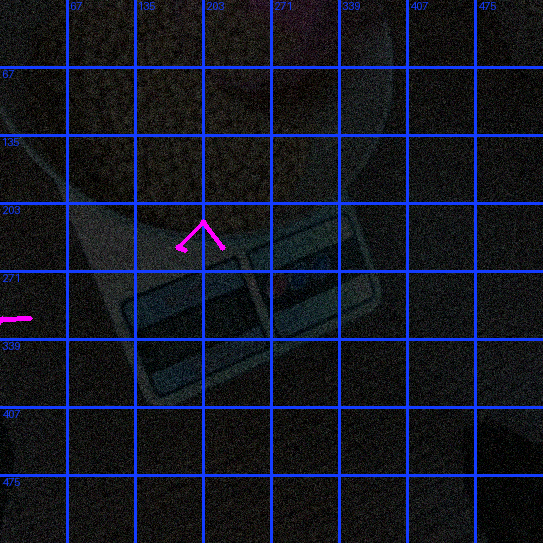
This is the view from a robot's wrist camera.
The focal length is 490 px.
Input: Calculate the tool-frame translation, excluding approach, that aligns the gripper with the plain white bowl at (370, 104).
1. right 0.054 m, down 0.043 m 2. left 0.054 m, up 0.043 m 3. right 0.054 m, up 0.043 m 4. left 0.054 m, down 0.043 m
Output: 3.
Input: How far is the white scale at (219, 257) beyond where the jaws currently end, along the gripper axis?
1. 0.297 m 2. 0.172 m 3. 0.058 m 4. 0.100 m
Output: 2.
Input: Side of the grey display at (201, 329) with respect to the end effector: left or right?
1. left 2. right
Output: 1.
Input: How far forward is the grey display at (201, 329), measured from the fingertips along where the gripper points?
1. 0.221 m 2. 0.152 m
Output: 2.
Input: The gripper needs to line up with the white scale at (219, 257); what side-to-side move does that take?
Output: left 0.017 m
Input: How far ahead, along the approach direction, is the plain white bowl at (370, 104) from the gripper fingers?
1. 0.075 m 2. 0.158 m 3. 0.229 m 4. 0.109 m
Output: 2.
